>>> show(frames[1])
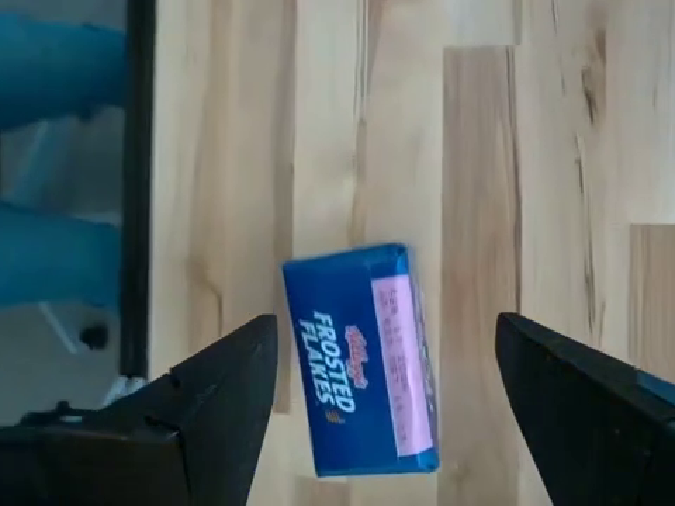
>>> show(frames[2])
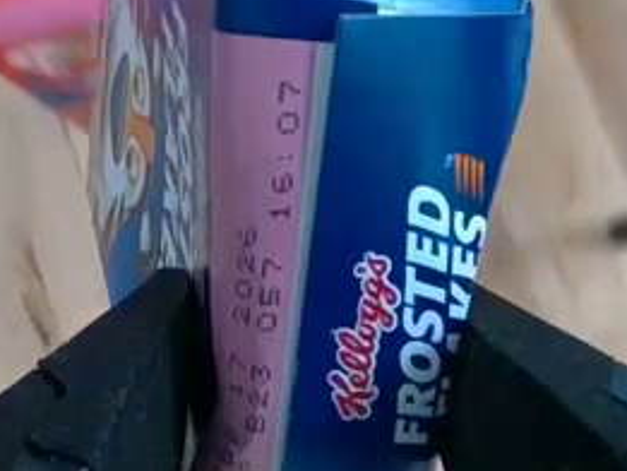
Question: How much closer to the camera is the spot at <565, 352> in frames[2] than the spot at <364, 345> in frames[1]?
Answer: 6.0 centimetres

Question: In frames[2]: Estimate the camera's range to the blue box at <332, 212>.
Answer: 7.9 centimetres

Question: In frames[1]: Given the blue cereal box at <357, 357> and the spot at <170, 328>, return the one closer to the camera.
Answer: the blue cereal box at <357, 357>

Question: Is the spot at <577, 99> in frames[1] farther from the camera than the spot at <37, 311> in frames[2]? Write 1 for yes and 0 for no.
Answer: 0

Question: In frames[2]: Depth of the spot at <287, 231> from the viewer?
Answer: 8.0 centimetres

